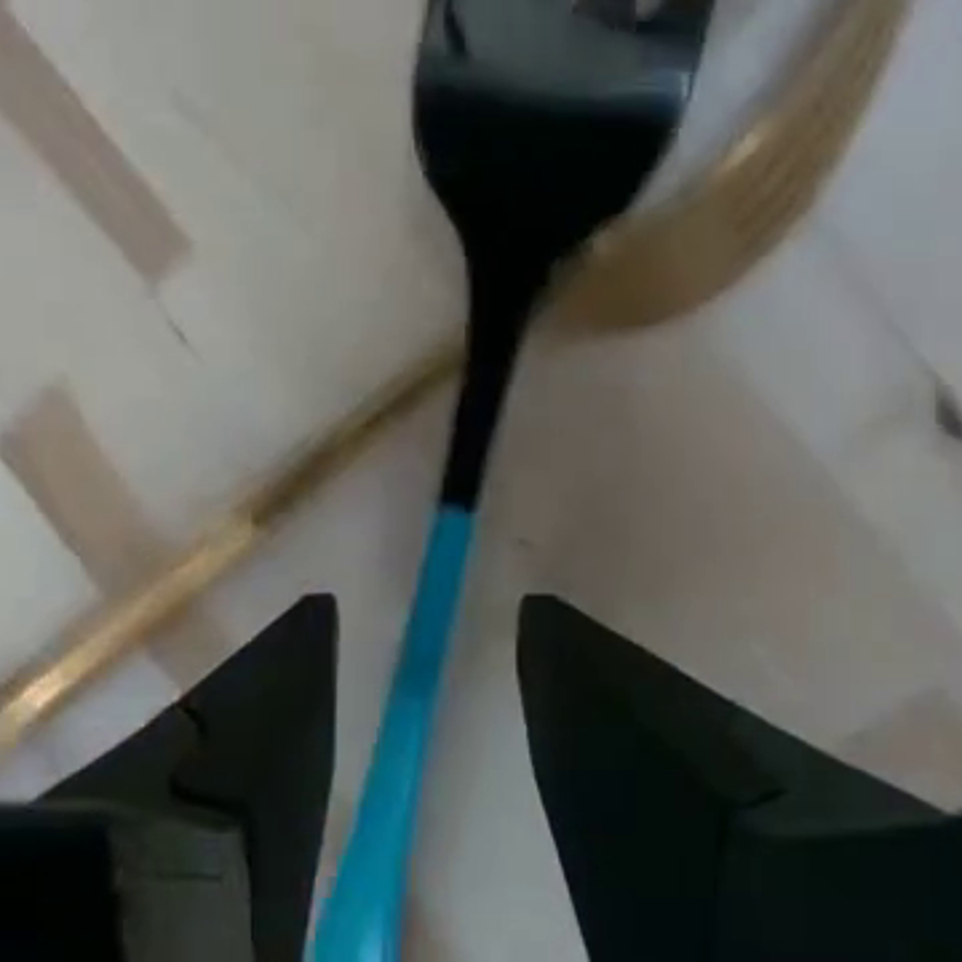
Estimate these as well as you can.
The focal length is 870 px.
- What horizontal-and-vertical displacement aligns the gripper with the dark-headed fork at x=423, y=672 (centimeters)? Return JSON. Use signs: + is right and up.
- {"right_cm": -0.2, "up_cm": -0.4}
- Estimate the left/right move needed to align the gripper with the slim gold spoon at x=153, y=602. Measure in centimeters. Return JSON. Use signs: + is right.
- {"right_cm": -3.9}
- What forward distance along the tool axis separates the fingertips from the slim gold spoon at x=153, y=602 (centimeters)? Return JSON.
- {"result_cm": 1.3}
